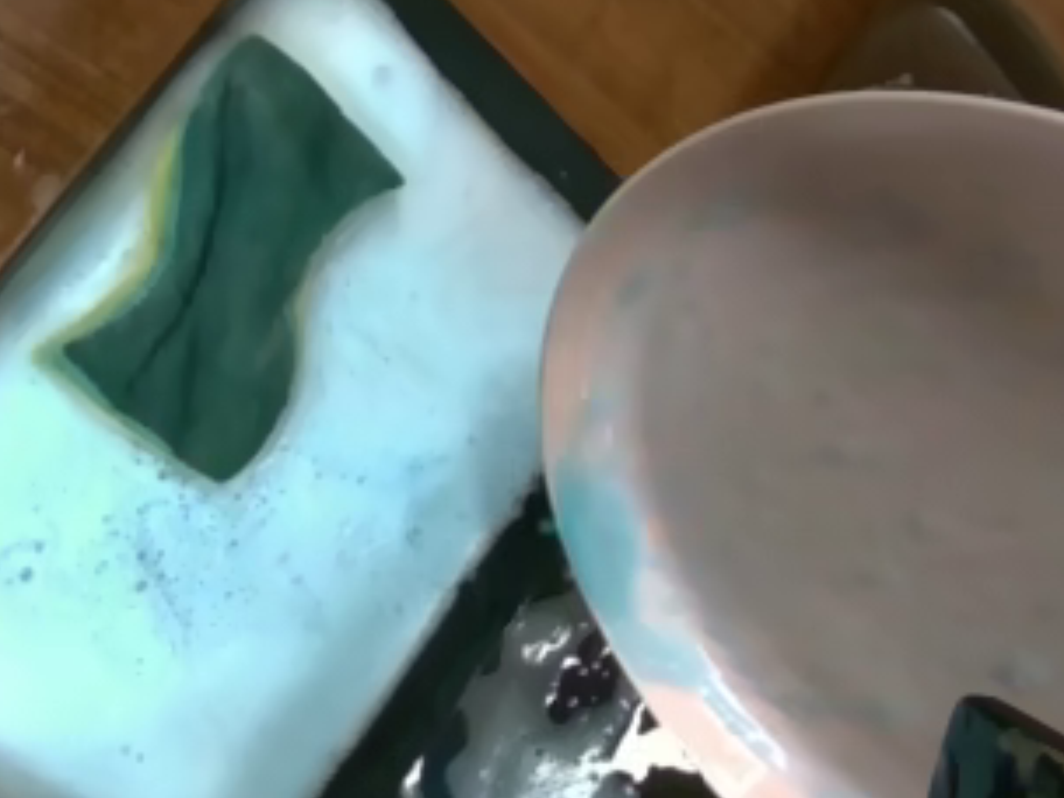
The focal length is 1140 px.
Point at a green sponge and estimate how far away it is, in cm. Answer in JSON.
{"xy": [176, 351], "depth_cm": 34.0}
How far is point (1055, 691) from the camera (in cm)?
20.6
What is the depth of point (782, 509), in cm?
23.6
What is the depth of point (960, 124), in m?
0.158
